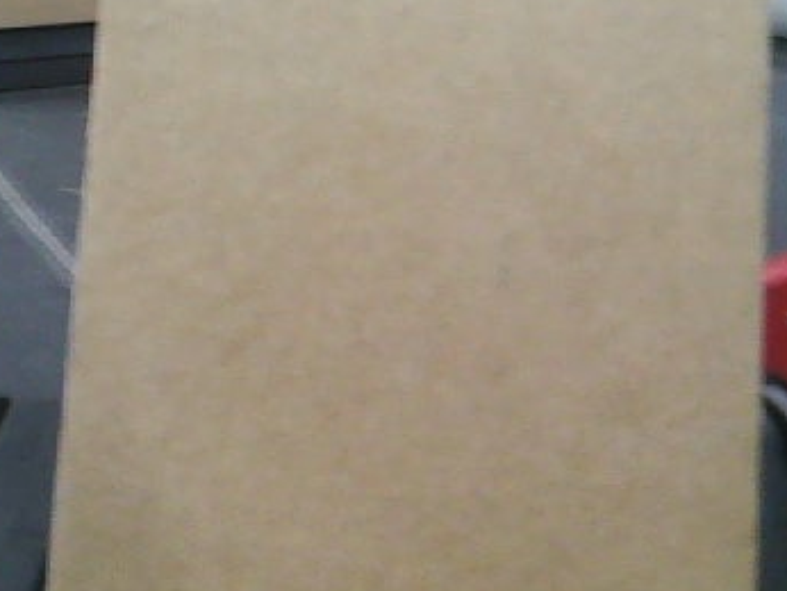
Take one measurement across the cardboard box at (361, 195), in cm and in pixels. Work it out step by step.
Physical span: about 5.1 cm
Endpoints: (84, 189), (764, 206)
Apparent span = sqrt((764 - 84)^2 + (206 - 189)^2) = 680 px
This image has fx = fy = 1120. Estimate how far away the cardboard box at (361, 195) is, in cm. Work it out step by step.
Distance from the camera = focal length * physical span / apparent span = 1120 * 5.1 / 680 = 8.4 cm
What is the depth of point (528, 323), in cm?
8.3
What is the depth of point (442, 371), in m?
0.083
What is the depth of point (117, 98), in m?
0.085
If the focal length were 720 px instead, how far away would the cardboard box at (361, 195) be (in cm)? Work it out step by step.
Distance from the camera = focal length * physical span / apparent span = 720 * 5.1 / 680 = 5.4 cm
